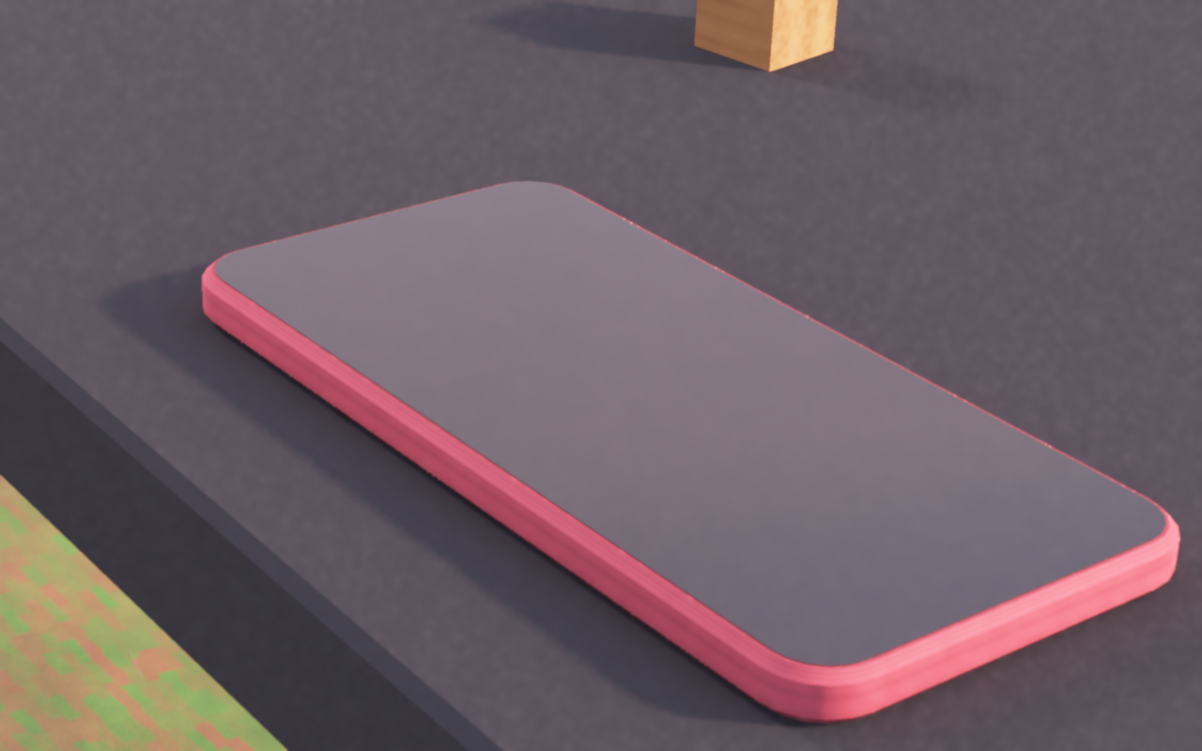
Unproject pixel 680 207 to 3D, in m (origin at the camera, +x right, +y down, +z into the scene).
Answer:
(0.014, -0.030, 0.480)

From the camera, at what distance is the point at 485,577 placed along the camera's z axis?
0.361 metres

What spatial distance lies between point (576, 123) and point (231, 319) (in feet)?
0.382

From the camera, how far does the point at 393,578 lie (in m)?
0.360

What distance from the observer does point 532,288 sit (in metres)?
0.426

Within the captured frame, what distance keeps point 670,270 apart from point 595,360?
0.036 m

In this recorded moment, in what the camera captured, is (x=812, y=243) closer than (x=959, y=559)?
No

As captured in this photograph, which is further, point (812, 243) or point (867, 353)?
point (812, 243)

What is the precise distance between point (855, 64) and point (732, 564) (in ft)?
0.736

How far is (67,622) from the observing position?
65.06 inches

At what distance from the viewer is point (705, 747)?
0.327 m

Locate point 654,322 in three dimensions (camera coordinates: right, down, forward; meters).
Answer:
(0.008, -0.008, 0.417)

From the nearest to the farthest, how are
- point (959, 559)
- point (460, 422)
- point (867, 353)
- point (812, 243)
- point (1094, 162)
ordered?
1. point (959, 559)
2. point (460, 422)
3. point (867, 353)
4. point (812, 243)
5. point (1094, 162)

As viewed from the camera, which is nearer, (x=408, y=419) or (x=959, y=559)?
(x=959, y=559)

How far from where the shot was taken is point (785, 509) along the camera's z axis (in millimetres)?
365

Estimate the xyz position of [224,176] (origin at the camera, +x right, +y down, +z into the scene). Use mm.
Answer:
(-69, -36, 484)

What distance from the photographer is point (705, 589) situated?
1.132 ft

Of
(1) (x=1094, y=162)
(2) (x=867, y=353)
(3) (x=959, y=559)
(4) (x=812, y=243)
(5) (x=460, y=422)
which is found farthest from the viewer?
(1) (x=1094, y=162)

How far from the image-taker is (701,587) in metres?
0.345

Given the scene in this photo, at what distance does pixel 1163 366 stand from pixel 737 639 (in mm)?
124

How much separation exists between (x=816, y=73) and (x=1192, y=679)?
228 millimetres

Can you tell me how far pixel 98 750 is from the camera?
5.025 ft

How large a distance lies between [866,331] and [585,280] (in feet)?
0.155
